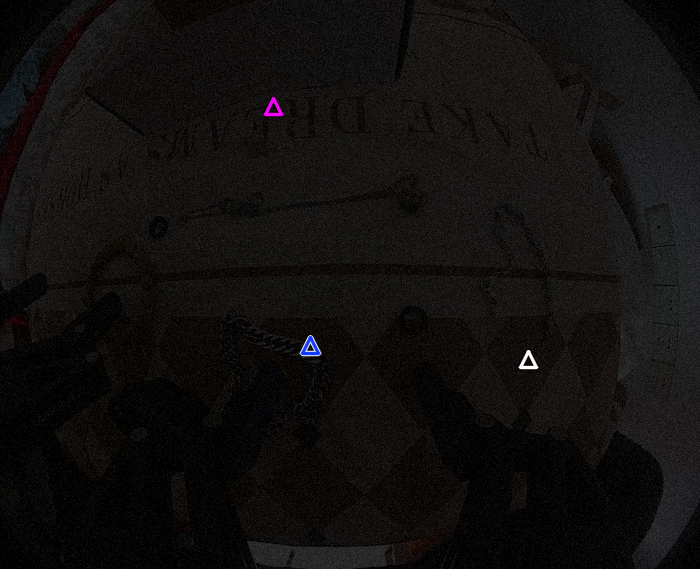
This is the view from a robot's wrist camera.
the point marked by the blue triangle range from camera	4.8 inches
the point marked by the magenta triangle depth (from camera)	4.9 inches
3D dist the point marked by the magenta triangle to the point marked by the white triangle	8.0 inches
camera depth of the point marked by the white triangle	4.7 inches
